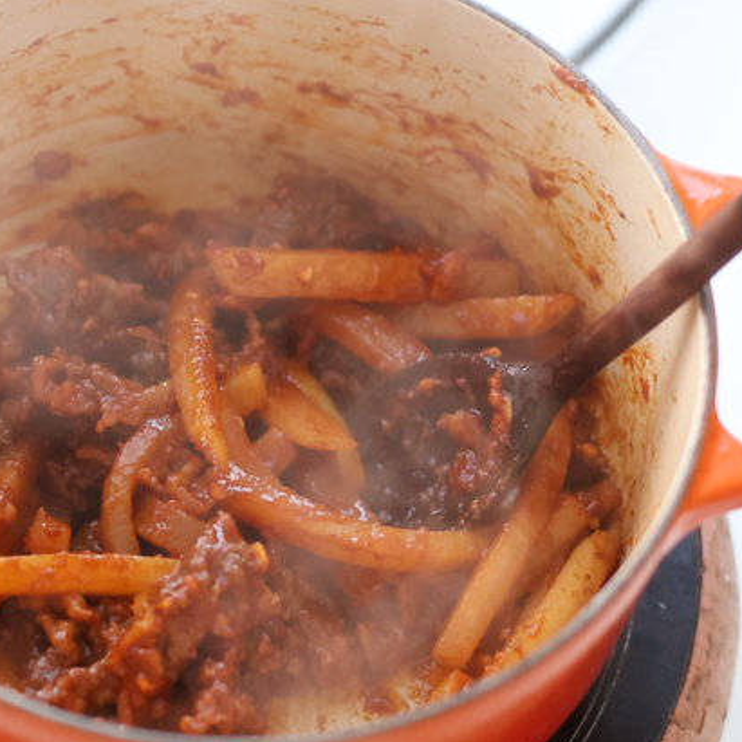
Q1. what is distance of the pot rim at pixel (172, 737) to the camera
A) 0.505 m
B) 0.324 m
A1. B) 0.324 m

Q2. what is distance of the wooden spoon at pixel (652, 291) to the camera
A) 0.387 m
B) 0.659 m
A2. A) 0.387 m

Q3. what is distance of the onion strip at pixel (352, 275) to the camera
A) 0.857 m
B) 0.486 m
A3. B) 0.486 m

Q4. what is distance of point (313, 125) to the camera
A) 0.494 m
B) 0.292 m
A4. A) 0.494 m

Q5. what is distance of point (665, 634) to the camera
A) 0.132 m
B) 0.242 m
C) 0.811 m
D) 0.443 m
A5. D) 0.443 m

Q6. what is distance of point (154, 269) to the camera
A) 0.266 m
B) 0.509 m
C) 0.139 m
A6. B) 0.509 m

